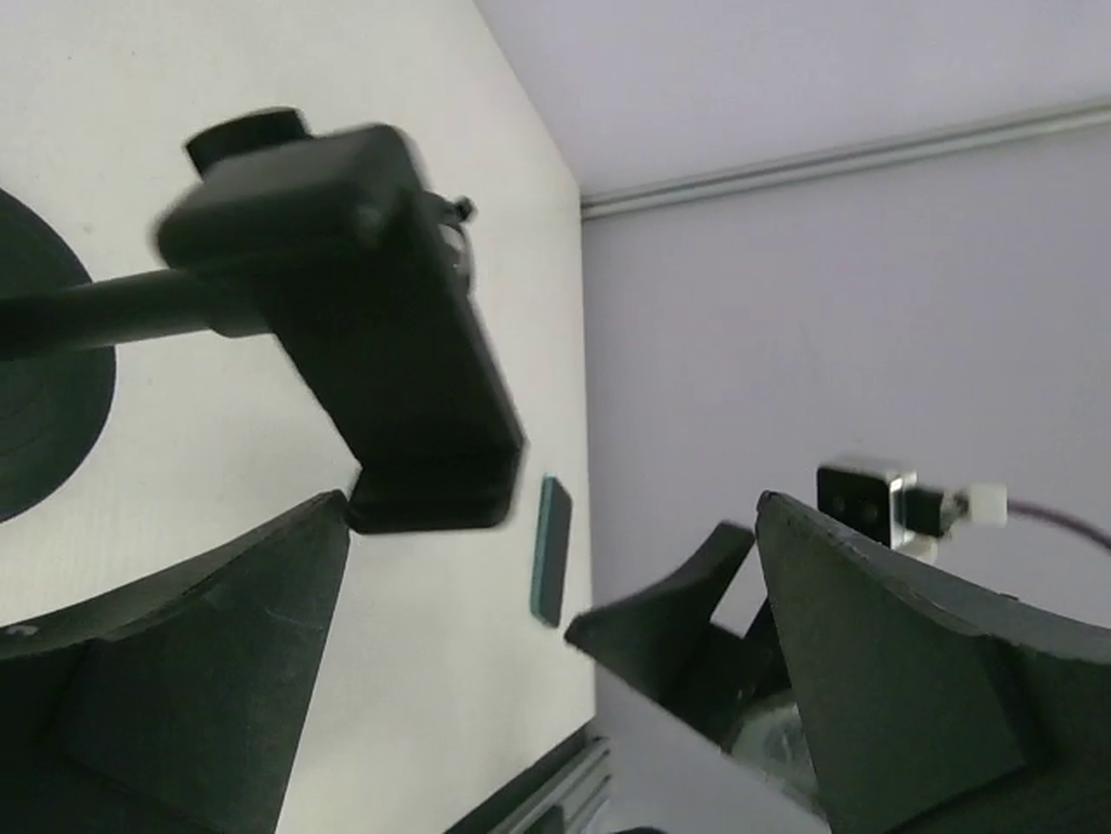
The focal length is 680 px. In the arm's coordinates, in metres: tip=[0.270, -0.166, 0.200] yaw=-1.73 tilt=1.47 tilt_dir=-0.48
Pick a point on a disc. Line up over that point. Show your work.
Disc: pixel (56, 398)
Where the gripper would land: left of the image
Offset right in the image ≈ 0.006 m
Offset up in the image ≈ 0.052 m
Image right, in the arm's axes = (cos(yaw), sin(yaw)) = (cos(-1.73), sin(-1.73)) = (-0.159, -0.987)
Image up, in the arm's axes = (-sin(yaw), cos(yaw)) = (0.987, -0.159)
Move = offset right · image right + offset up · image up = 0.006 · (-0.159, -0.987) + 0.052 · (0.987, -0.159) = (0.050, -0.014) m
Goal = tip + move = (0.270, -0.166) + (0.050, -0.014) = (0.320, -0.180) m
Distance to move = √(0.050² + (-0.014)²) = 0.052 m
Lined up before moving (within 0.02 m)? 0.052 ≥ 0.02, so no
